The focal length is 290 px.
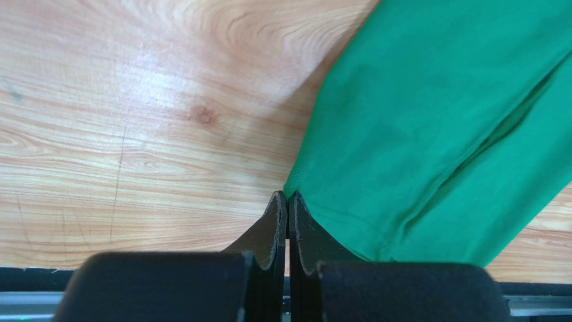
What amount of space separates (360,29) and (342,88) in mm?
35

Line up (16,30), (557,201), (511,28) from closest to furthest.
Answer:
(16,30), (511,28), (557,201)

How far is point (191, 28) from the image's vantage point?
0.148m

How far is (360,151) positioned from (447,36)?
8.9cm

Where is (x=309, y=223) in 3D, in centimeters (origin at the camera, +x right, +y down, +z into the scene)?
(0.7, 2.1, 10.1)

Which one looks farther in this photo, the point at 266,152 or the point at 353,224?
the point at 353,224

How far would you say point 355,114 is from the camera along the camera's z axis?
0.183 meters

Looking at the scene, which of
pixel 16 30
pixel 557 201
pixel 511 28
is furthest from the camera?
pixel 557 201

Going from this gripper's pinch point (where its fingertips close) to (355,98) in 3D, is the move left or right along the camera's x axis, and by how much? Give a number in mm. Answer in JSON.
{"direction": "right", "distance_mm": 41}

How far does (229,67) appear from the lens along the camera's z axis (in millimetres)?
160

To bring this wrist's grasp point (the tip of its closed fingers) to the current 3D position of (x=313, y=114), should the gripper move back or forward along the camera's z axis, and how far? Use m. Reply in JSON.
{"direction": "forward", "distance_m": 0.029}

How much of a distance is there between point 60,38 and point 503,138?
291 millimetres

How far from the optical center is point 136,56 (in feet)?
0.483

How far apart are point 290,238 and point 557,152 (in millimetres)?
271

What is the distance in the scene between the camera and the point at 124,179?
0.558 ft

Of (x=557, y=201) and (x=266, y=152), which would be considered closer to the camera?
(x=266, y=152)

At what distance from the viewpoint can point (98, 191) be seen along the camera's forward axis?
0.169 m

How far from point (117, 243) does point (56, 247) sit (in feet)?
0.110

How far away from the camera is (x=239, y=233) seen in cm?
20.4

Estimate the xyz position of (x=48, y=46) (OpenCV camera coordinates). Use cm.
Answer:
(-11.6, -5.6, 13.7)

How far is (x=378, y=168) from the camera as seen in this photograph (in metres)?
0.204

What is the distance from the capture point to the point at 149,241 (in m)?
0.189

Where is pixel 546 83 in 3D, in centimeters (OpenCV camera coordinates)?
(18.9, -5.9, 21.1)

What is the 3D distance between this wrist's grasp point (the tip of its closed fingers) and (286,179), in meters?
0.048

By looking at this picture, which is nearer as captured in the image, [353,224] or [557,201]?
[353,224]

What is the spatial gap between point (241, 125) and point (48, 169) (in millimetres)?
109

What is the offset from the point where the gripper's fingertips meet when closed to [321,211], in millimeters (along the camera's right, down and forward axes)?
(24, 15, 59)
